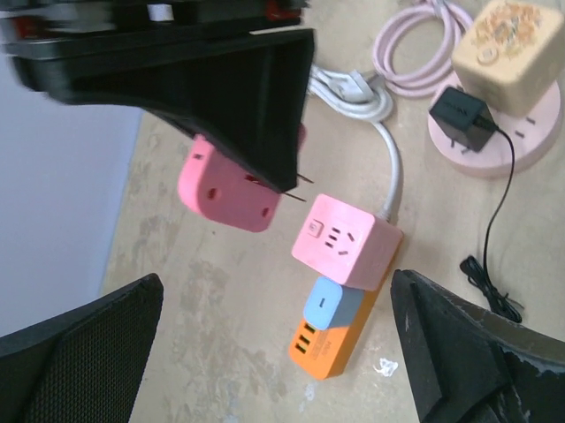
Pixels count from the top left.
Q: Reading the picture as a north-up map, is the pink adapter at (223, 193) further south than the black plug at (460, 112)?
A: Yes
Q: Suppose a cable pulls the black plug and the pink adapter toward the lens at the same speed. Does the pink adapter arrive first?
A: Yes
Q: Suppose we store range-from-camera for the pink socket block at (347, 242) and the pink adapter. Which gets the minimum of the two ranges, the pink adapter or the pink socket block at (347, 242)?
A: The pink adapter
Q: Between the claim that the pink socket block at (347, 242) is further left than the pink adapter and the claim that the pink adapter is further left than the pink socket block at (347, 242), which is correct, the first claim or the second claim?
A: The second claim
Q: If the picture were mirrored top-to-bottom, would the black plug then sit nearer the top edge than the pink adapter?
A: No
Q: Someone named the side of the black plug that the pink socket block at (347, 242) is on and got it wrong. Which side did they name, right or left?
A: Right
